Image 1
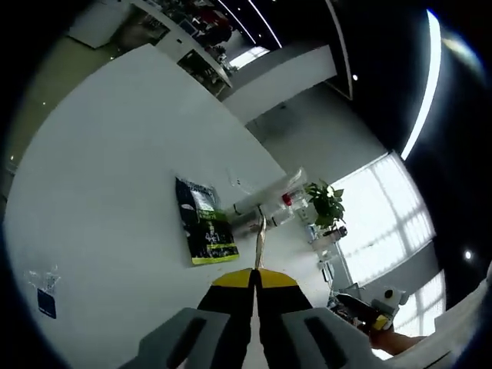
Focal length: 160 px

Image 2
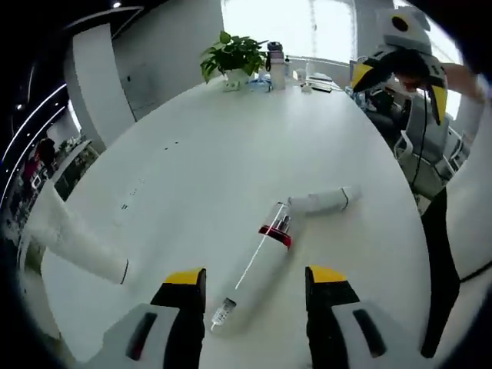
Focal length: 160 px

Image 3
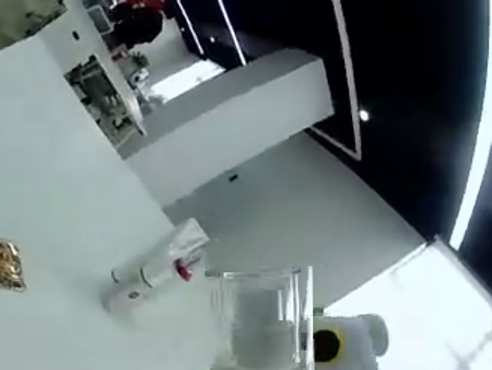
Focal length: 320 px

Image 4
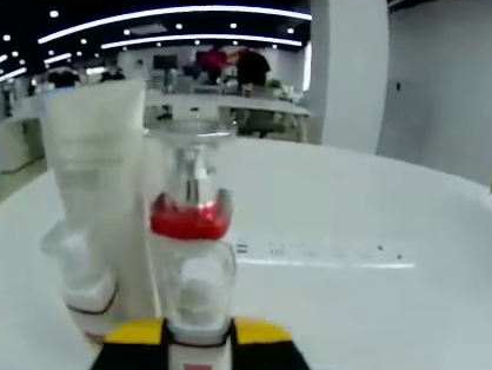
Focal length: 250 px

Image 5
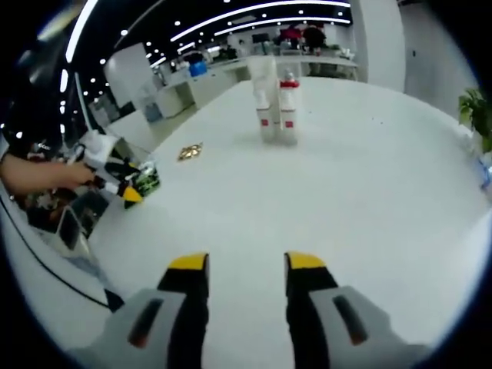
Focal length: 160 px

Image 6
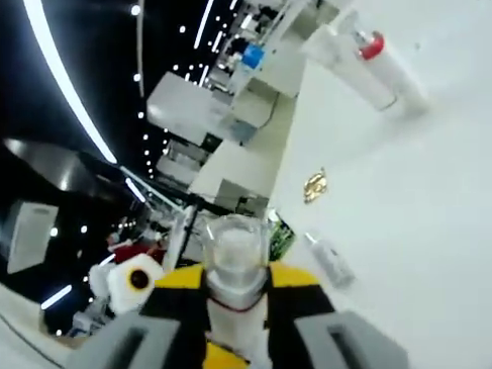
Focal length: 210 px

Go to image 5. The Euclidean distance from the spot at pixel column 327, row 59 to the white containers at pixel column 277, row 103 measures 2.6 metres.
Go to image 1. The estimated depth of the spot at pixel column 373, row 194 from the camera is 2.1 metres.
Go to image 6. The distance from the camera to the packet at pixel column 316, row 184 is 0.4 metres.
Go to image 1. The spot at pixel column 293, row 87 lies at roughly 2.3 metres from the camera.
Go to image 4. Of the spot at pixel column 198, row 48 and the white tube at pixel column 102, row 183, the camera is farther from the spot at pixel column 198, row 48.
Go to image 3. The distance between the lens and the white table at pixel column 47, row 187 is 0.4 metres.
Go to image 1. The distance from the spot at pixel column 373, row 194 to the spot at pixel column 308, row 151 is 1.4 metres.
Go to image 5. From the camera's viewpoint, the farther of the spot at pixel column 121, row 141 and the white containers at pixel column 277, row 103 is the spot at pixel column 121, row 141.
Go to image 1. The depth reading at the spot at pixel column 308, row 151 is 2.7 metres.
